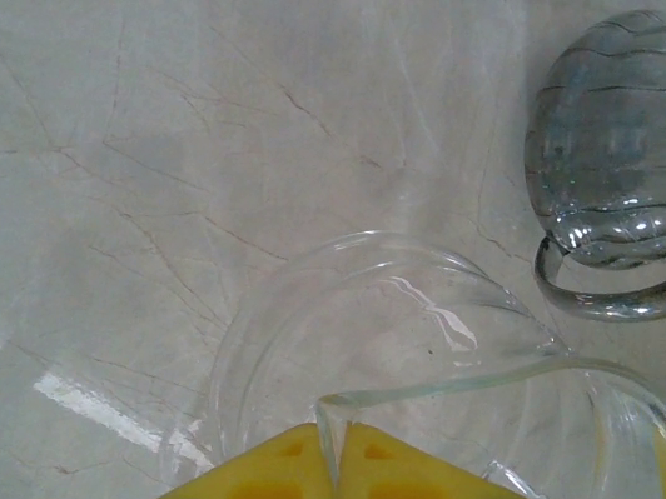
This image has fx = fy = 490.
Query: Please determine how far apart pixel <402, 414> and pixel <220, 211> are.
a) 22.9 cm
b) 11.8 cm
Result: b
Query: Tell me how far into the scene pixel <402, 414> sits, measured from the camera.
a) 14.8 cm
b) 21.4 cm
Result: b
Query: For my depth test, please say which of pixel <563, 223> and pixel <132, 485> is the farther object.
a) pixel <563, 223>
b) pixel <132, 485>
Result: a
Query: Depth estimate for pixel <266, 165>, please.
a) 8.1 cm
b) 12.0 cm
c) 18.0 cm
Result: c
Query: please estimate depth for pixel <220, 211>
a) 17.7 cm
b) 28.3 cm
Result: a
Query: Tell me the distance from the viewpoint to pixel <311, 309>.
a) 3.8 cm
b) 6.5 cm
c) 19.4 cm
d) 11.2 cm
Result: c
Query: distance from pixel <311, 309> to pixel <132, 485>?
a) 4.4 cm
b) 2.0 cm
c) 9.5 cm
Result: c
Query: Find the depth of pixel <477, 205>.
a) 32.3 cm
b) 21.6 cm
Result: b
